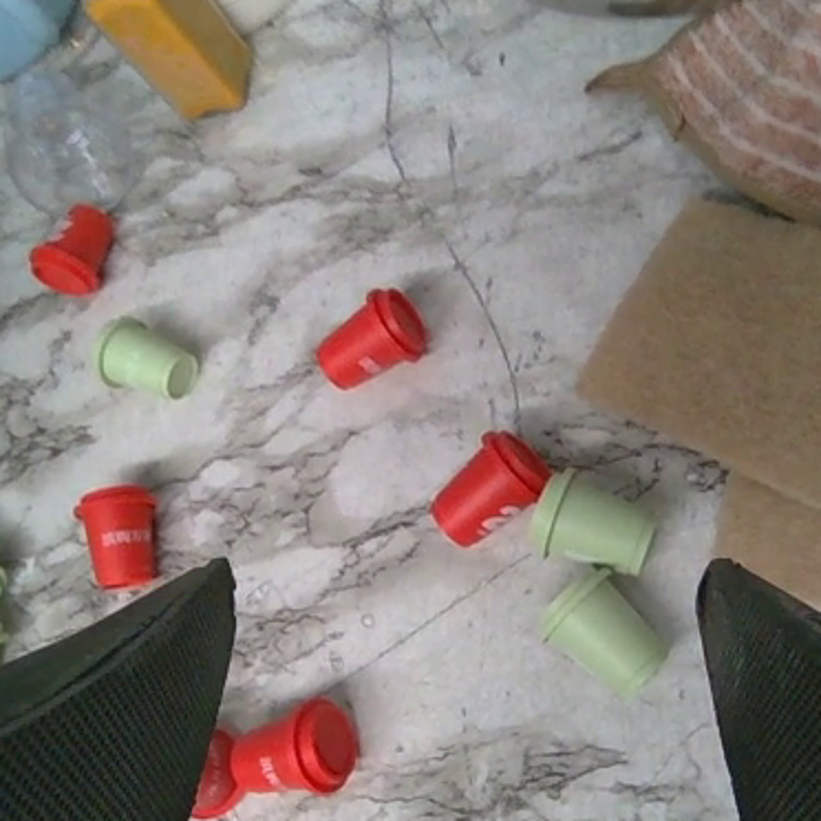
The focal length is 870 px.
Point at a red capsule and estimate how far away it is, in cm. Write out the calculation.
Location: (118, 535)
Opposite edges: (114, 486), (117, 588)
Apparent span = sqrt((117 - 114)**2 + (588 - 486)**2) = 102 px
True span ~ 4.6 cm
Depth = focal length * true span / apparent span = 870 * 4.6 / 102 = 39.2 cm
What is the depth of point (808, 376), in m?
0.319
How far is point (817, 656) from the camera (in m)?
0.102
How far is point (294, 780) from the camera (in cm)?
32.7
